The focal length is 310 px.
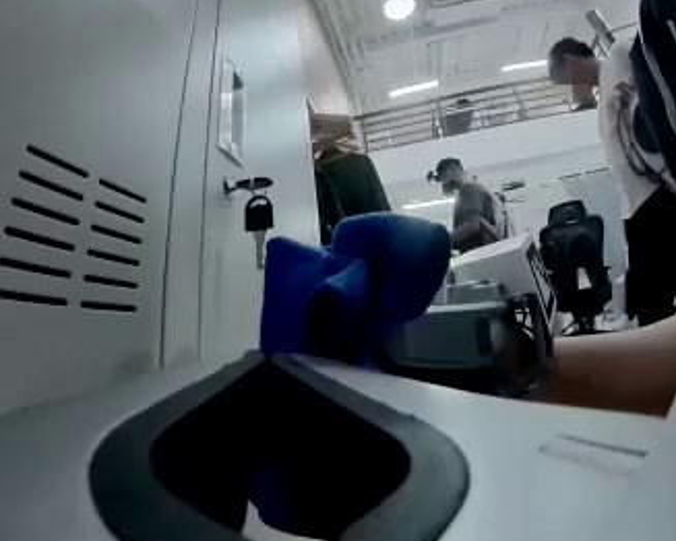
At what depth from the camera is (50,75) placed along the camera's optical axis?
0.254ft

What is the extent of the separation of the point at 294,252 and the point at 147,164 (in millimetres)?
94

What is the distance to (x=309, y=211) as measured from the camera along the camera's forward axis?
0.435m

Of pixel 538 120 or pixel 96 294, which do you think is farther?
pixel 538 120

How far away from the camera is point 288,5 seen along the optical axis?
1.663ft

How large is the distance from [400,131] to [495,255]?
5.660m

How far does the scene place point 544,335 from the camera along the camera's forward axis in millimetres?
194

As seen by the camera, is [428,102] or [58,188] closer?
[58,188]

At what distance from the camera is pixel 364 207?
153.7 centimetres

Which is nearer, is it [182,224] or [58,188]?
[58,188]

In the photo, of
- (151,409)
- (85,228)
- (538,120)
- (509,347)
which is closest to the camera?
(151,409)

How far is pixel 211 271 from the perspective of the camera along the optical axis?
0.640 feet

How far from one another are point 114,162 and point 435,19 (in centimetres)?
566.8

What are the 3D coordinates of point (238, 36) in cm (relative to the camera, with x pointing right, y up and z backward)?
(-9.7, 24.9, -26.0)

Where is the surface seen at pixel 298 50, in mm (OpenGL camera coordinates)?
(-62, 435, -520)

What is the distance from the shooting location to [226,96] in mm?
227

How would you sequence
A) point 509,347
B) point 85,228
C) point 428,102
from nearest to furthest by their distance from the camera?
point 85,228 < point 509,347 < point 428,102

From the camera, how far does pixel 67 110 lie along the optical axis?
0.088 m

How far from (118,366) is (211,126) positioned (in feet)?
0.582

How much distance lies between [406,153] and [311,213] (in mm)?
5143

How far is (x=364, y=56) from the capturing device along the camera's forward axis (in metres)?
4.479

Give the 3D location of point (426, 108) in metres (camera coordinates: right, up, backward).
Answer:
(1.682, 2.788, -5.097)

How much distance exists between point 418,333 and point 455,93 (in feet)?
19.512
